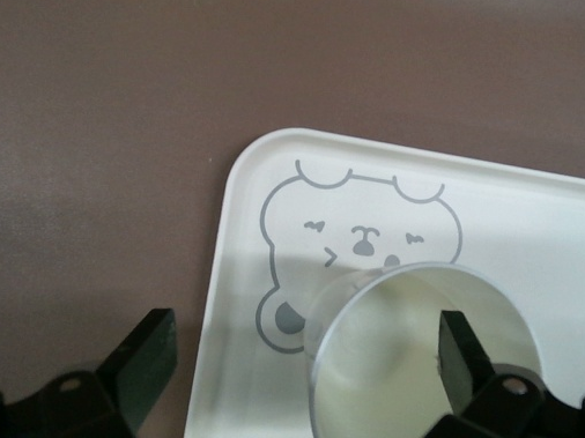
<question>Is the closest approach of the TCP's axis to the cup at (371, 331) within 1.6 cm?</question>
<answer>no</answer>
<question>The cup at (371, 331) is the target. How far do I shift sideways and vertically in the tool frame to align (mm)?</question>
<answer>right 27 mm, down 21 mm</answer>
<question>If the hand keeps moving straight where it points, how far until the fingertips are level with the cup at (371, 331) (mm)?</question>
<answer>approximately 47 mm</answer>
